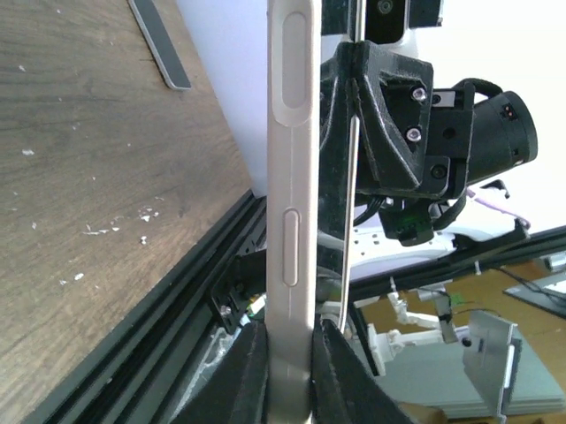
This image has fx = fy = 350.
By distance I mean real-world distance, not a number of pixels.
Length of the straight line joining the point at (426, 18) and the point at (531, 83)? Just about 61.2 centimeters.
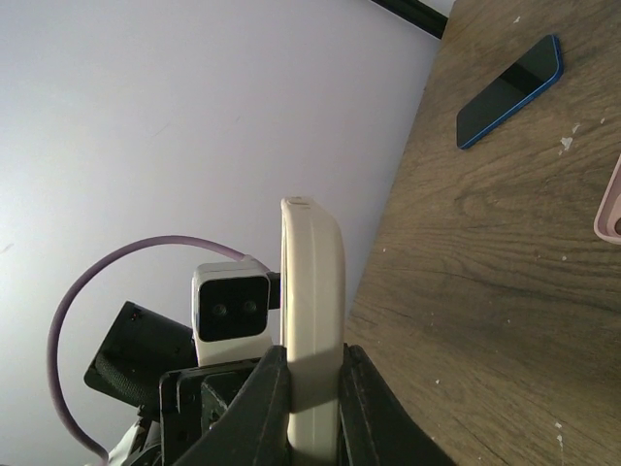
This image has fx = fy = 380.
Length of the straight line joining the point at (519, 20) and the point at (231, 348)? Just about 54.5 centimeters.
